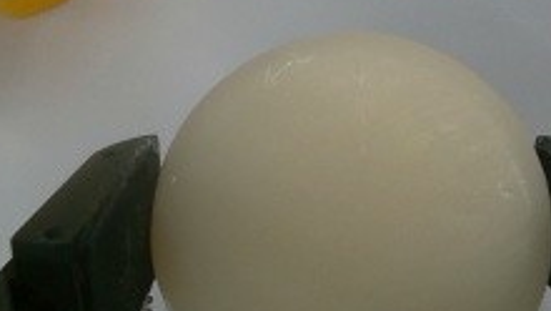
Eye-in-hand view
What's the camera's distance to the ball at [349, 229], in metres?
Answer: 0.084
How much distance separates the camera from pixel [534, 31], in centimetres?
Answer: 16.2
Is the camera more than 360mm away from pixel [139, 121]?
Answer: No.
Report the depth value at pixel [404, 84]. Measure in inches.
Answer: 3.4
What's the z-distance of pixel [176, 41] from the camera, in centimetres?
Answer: 18.1
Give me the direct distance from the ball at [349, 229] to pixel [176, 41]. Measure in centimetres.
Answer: 11.7
